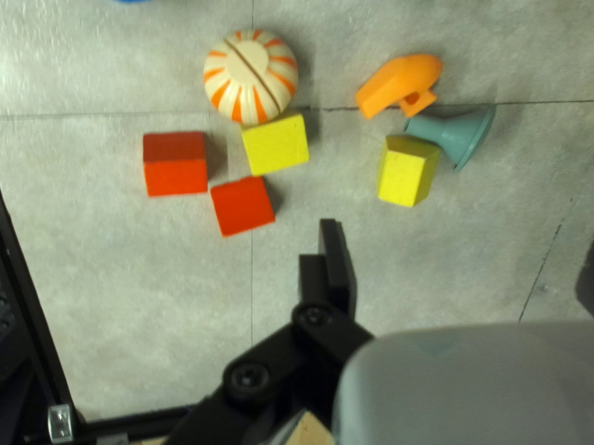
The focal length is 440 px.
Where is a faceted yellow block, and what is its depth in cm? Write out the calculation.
Position in the image: (406, 171)
Edges: (397, 204), (415, 137)
Size in pixels = √((415 - 397)² + (204 - 137)²) = 69 px
Actual size ≈ 5.1 cm
Depth = focal length · actual size / size in pixels = 440 · 5.1 / 69 = 32.5 cm
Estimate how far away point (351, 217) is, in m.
0.370
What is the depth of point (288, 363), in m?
0.099
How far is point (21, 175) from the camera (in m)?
0.292
